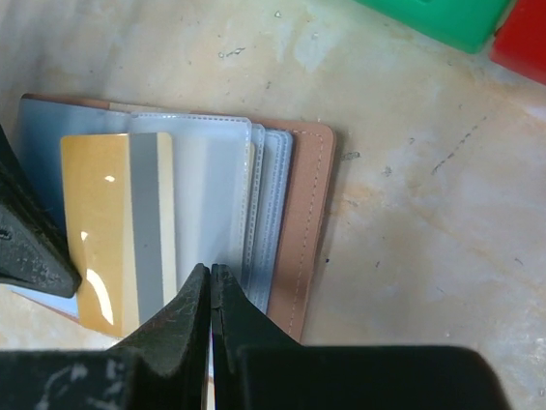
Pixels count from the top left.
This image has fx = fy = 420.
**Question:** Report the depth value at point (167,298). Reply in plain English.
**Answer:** The distance between the lens and point (167,298) is 16.3 cm.

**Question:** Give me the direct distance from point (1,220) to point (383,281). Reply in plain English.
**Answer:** The real-world distance between point (1,220) and point (383,281) is approximately 14.7 cm.

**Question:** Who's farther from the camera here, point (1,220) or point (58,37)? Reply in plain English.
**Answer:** Comparing how far point (1,220) and point (58,37) are from the camera, the farther is point (58,37).

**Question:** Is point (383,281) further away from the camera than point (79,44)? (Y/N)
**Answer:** N

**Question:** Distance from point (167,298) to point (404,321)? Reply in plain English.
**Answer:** From point (404,321) to point (167,298) it is 8.8 cm.

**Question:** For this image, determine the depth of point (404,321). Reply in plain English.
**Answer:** The distance from the camera to point (404,321) is 13.9 cm.

